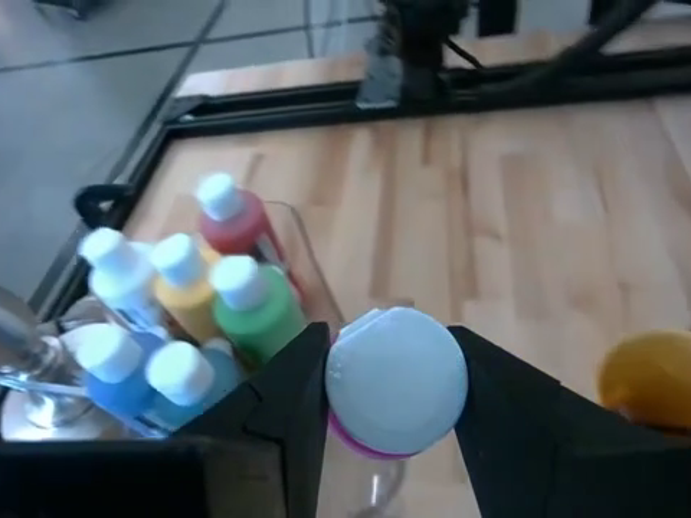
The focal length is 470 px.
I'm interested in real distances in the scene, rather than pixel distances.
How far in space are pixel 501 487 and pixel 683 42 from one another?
722mm

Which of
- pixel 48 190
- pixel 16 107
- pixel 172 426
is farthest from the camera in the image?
pixel 16 107

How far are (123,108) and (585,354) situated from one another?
9.860 ft

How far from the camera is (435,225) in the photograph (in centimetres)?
48.4

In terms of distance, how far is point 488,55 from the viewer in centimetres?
65.4

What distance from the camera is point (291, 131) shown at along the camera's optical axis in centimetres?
63.9

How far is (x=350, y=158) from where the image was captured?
57.9 cm

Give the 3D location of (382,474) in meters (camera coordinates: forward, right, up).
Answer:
(0.341, 0.027, -0.159)

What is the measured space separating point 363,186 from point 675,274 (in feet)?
1.038

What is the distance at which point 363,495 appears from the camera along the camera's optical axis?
33.4 centimetres

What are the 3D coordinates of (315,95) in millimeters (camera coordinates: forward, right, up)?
(662, -42, 232)

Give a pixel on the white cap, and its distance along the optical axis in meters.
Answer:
(395,377), 0.088 meters

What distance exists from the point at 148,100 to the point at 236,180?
255.9cm

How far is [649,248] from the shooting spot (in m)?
0.417

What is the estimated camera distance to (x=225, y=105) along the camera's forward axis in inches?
27.31

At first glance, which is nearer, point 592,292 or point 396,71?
point 592,292

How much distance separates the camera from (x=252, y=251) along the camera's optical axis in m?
0.344

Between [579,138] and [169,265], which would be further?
[579,138]
